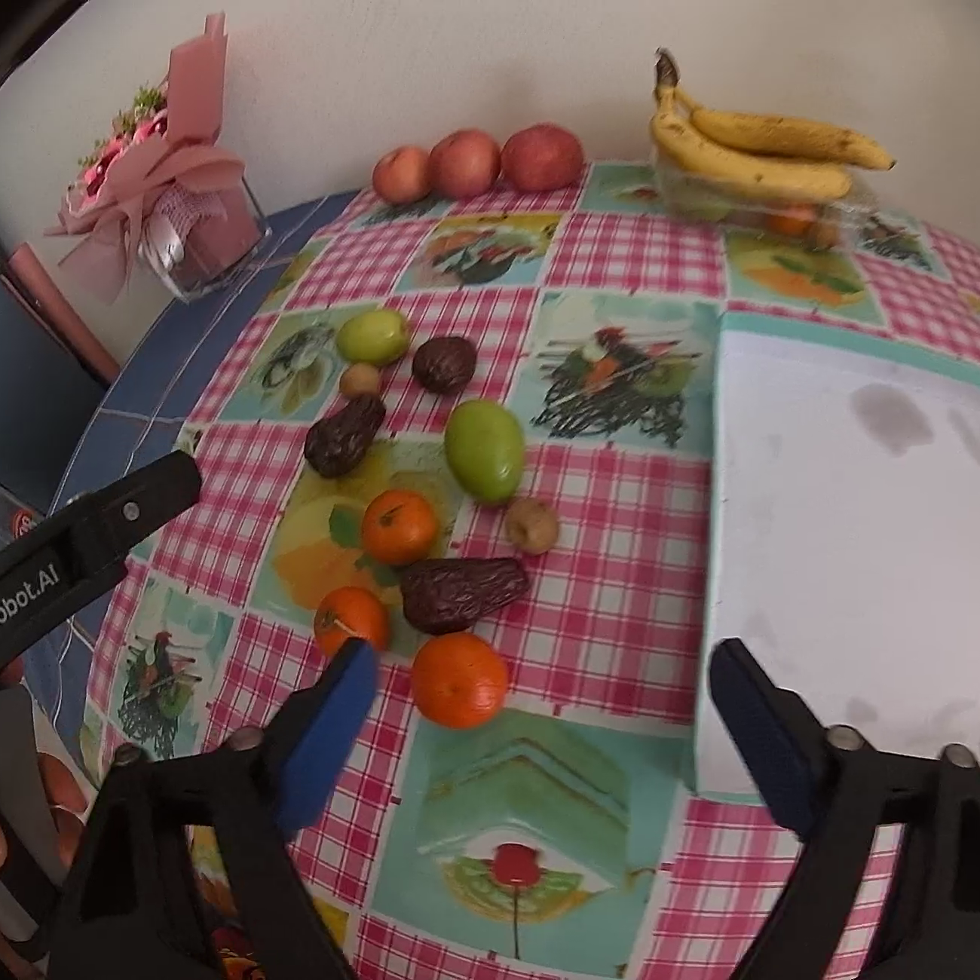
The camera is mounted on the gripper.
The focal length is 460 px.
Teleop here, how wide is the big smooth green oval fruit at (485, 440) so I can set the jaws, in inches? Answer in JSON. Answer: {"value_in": 1.4}
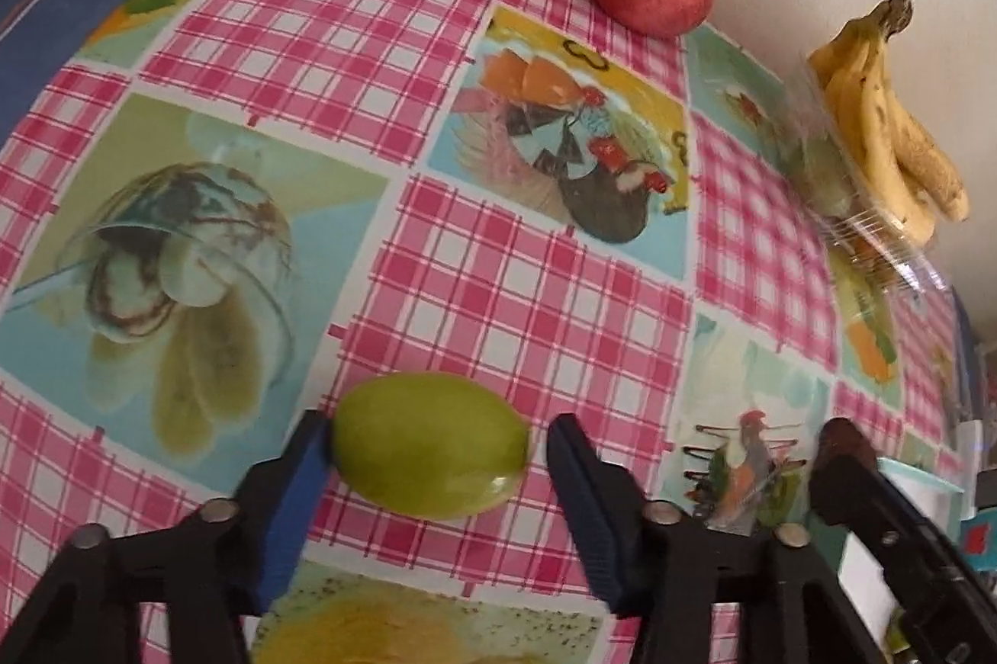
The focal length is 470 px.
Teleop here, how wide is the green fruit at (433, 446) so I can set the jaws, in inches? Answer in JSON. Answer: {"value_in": 1.9}
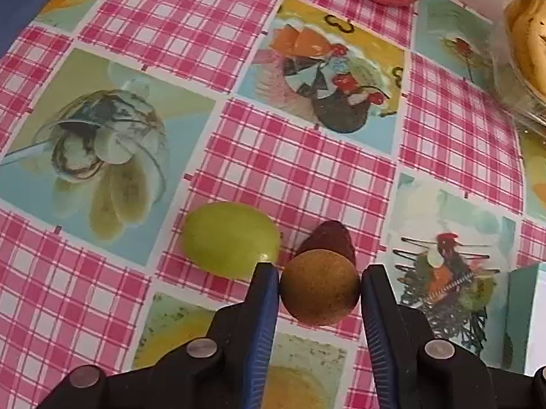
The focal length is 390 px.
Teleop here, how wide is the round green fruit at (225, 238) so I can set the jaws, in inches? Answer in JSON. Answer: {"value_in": 2.0}
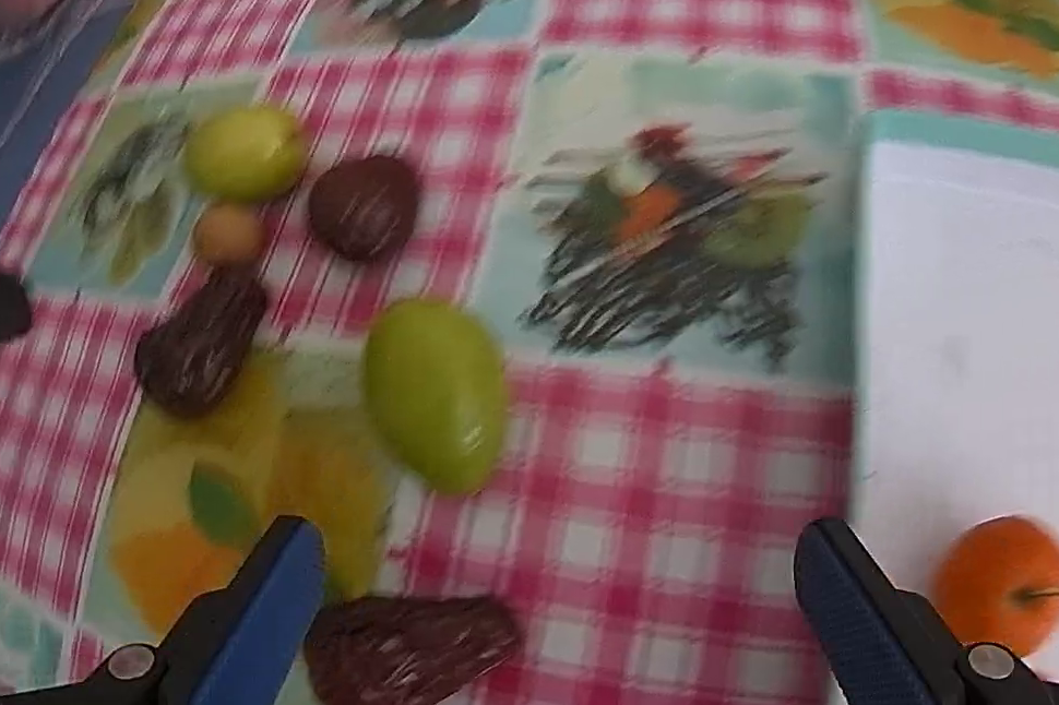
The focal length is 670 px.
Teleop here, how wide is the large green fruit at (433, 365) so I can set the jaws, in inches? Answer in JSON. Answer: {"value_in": 1.5}
